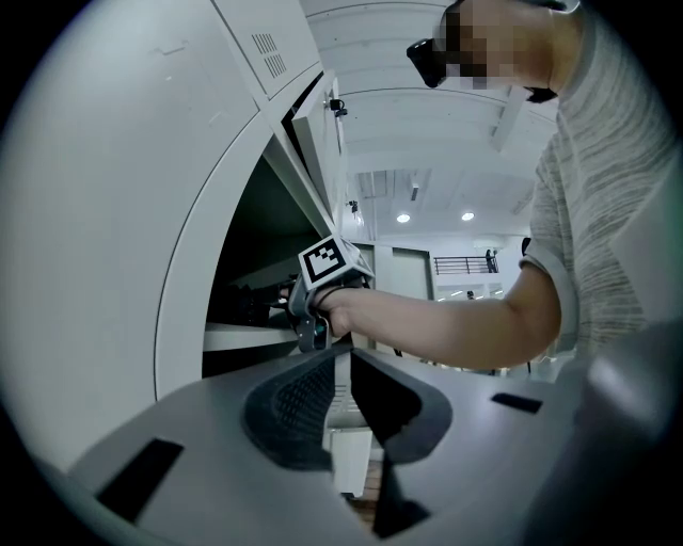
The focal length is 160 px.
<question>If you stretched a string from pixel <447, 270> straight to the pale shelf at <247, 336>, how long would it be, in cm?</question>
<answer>Just about 651.2 cm.</answer>
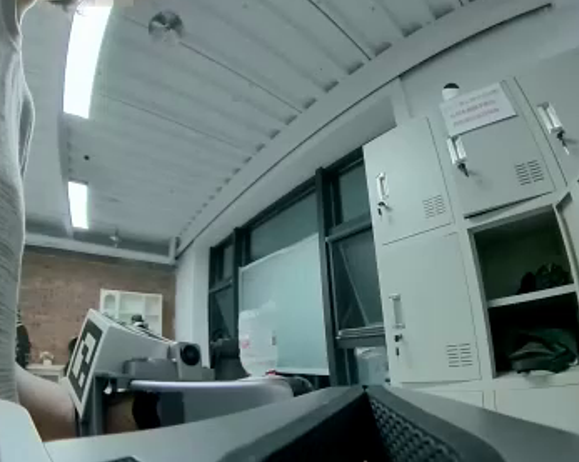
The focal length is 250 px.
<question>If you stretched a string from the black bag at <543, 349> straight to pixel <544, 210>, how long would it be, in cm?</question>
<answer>Just about 36.8 cm.</answer>
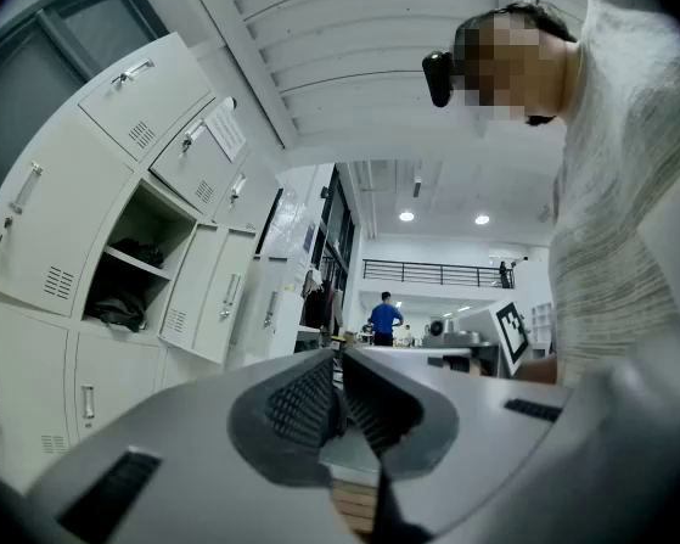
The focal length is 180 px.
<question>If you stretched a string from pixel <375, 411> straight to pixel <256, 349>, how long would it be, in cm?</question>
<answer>Just about 68.1 cm.</answer>
